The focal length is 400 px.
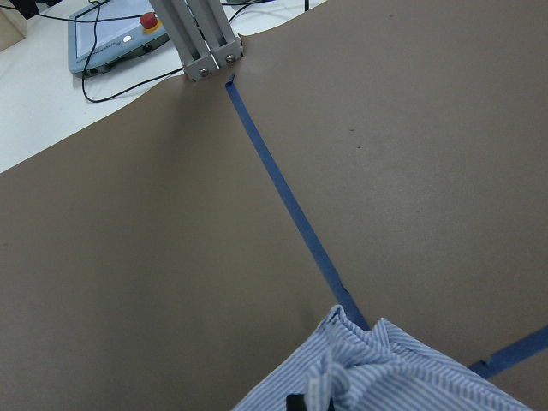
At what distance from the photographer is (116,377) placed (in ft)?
0.953

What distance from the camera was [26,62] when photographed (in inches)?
33.16

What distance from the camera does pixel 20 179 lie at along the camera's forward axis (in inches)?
17.81

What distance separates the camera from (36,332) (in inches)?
13.10

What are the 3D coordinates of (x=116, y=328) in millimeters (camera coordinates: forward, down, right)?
(312, 98, -125)

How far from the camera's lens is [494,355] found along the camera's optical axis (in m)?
0.228

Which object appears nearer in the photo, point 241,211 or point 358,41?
point 241,211

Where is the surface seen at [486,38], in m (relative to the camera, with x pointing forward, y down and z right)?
(0.361, -0.152, 0.194)

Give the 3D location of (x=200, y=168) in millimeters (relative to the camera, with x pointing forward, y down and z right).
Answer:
(378, -34, -71)

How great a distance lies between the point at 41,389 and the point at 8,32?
0.890m

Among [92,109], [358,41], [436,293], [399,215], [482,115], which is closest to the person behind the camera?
[436,293]

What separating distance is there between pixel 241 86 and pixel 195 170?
0.367 ft

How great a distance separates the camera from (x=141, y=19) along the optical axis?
2.239 feet

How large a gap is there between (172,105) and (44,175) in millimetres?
163

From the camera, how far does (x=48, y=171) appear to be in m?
0.445

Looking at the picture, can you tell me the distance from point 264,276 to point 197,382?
0.086 metres

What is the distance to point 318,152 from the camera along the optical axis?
34.7cm

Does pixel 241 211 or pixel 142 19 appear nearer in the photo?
pixel 241 211

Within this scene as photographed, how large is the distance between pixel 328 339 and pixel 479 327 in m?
0.092

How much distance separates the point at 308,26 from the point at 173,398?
0.392 meters

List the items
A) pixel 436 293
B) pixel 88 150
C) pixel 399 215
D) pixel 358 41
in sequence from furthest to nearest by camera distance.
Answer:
pixel 88 150
pixel 358 41
pixel 399 215
pixel 436 293

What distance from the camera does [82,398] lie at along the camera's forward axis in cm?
28.9

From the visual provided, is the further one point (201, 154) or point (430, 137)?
point (201, 154)
